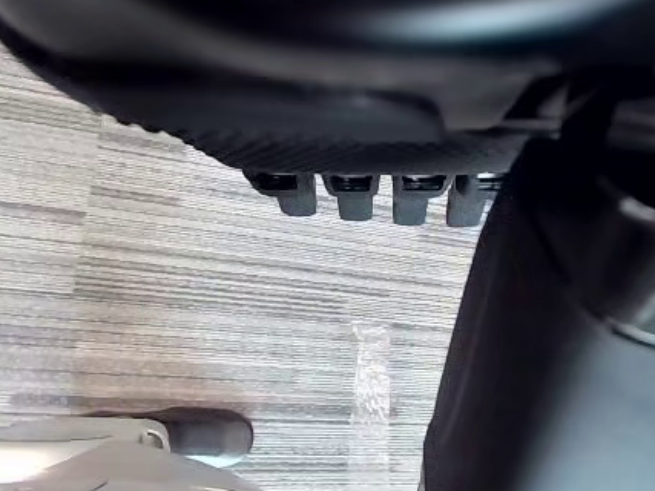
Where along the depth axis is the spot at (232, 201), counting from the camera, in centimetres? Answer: 60.2
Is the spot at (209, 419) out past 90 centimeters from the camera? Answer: nope
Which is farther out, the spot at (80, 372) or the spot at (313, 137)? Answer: spot at (80, 372)
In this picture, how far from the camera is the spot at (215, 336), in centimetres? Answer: 56.4
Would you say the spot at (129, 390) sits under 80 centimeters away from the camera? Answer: yep
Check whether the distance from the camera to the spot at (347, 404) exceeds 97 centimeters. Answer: nope
